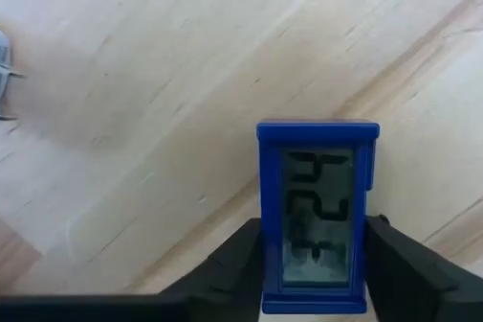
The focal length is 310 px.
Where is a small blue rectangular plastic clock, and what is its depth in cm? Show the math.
Pixel: (317, 154)
Edge pixels: (261, 217), (364, 217)
Size in the image = 364 - 261 = 103 px
Physical size: about 3.1 cm
Depth = focal length * physical size / size in the image = 310 * 3.1 / 103 = 9.3 cm
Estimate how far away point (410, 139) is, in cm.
9.8
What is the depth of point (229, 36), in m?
0.09
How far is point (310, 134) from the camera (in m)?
0.08
